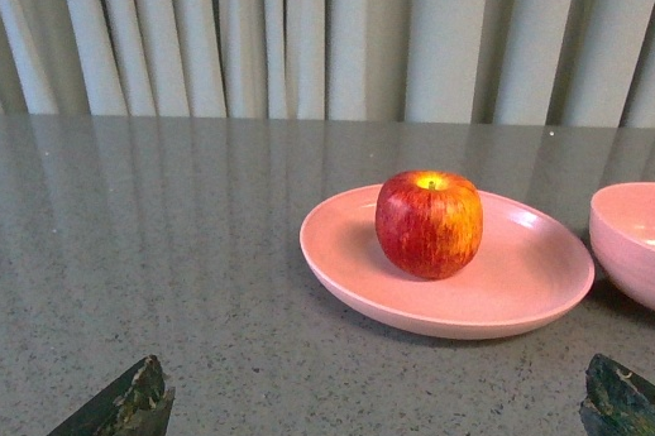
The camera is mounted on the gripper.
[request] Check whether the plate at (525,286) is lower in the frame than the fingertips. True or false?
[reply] False.
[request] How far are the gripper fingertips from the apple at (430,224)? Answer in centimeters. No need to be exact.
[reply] I estimate 22cm.
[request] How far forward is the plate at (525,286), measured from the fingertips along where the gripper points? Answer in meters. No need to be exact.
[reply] Around 0.20m to go.
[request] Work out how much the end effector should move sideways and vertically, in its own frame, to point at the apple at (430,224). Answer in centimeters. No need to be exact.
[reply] To line the gripper up with the apple at (430,224) in its own frame, it should move 6cm to the right and 7cm down.
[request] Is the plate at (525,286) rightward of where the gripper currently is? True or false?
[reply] true
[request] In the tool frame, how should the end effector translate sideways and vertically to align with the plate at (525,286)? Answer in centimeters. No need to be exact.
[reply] It's 13cm to the right and 12cm down in the gripper's frame.
